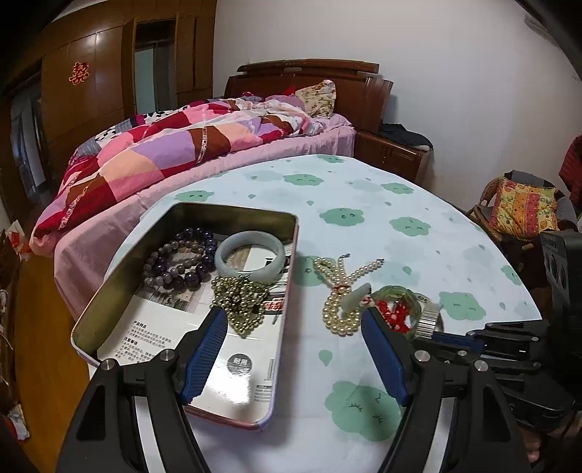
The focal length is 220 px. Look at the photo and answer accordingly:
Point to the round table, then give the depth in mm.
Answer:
[364,189], 372 mm

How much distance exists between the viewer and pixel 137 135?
2.504 feet

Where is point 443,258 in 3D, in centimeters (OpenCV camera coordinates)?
(20.3, 1.1, 25.5)

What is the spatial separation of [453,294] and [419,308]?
0.246 feet

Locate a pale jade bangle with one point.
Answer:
[249,257]

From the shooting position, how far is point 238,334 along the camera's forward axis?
16.8 centimetres

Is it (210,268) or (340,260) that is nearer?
(210,268)

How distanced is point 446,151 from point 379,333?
192.2 centimetres

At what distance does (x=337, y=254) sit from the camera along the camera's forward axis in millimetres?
255

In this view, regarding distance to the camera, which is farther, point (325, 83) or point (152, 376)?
point (325, 83)

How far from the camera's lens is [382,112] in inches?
54.84

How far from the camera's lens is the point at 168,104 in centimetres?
239.5

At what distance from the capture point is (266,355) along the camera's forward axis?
0.511ft

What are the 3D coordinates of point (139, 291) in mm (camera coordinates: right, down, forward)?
(-152, 40, 180)

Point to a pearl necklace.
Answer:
(338, 291)

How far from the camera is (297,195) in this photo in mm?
345

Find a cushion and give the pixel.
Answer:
[520,207]

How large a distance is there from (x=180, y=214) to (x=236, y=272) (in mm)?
112

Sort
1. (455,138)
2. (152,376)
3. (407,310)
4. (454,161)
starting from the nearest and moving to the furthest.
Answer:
1. (152,376)
2. (407,310)
3. (455,138)
4. (454,161)

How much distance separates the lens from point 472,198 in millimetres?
1370

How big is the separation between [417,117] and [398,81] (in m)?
0.347

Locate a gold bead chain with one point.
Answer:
[240, 304]

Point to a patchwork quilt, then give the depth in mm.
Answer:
(164, 153), 696 mm
